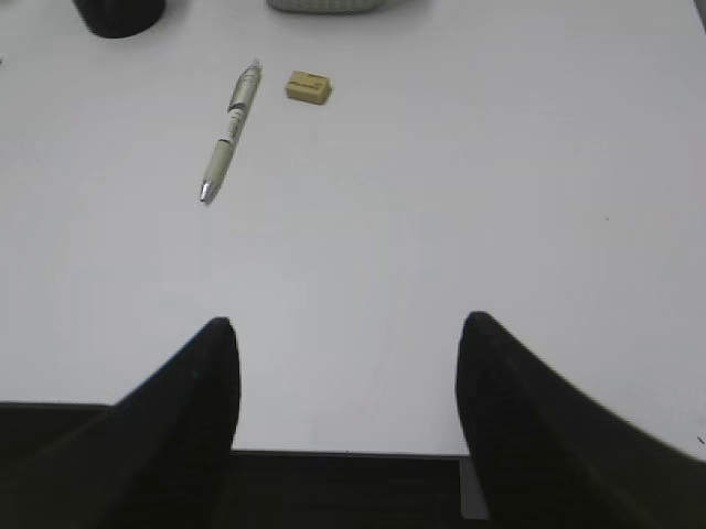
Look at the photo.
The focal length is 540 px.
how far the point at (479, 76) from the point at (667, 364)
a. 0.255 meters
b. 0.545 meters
a
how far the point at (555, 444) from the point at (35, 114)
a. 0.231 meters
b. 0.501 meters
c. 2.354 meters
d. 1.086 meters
b
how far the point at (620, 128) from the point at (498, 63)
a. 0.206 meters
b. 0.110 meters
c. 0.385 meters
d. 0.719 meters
b
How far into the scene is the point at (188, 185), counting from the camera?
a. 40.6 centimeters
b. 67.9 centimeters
a
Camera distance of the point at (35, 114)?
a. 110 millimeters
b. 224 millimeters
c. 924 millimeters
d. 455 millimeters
d
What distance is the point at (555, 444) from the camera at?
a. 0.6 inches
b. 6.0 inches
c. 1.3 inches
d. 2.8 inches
d
